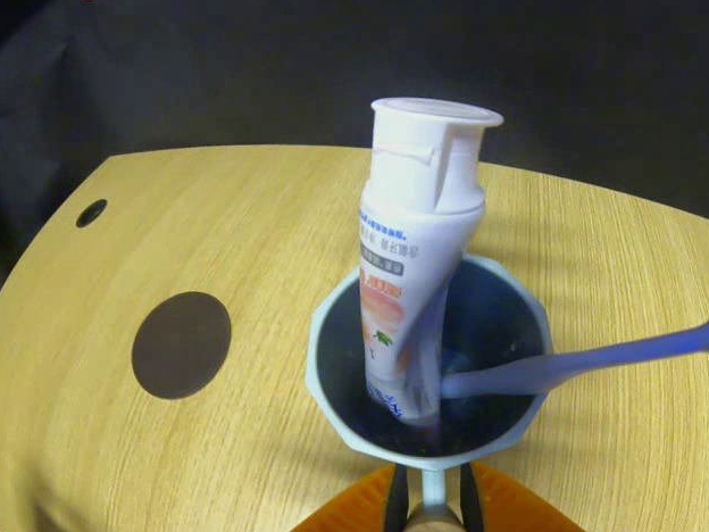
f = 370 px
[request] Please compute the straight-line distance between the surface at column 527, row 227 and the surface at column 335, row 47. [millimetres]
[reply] 262 millimetres
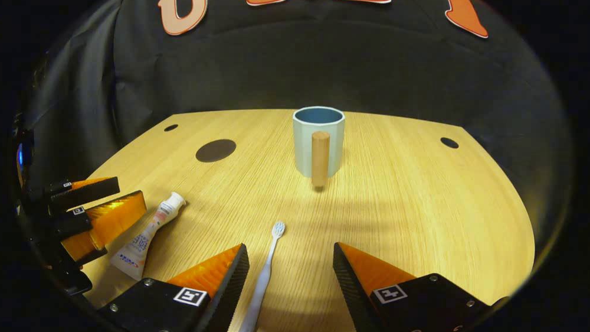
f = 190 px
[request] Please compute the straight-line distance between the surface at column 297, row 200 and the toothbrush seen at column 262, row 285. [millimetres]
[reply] 146 millimetres
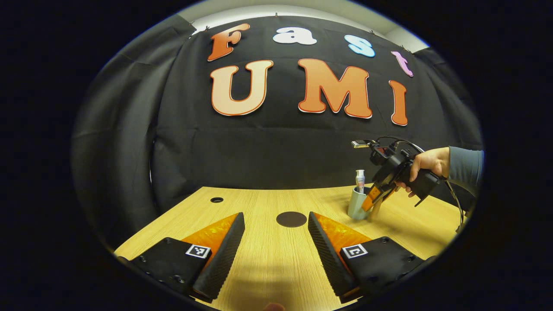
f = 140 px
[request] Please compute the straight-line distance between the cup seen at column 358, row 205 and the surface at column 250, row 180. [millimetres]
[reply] 480 millimetres
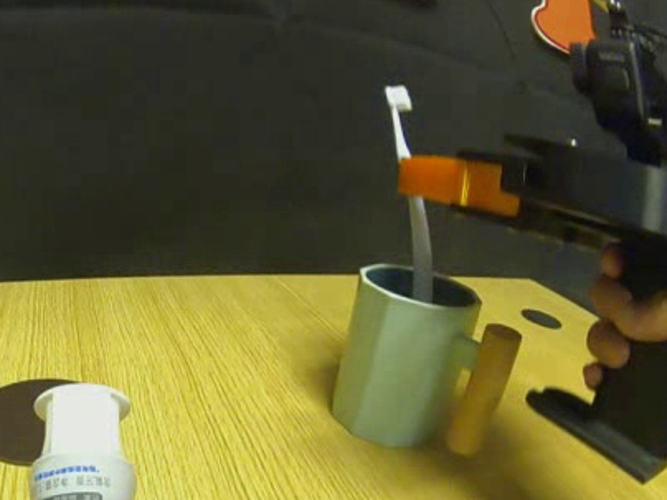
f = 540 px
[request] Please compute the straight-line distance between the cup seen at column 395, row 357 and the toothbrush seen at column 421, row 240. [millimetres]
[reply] 80 millimetres
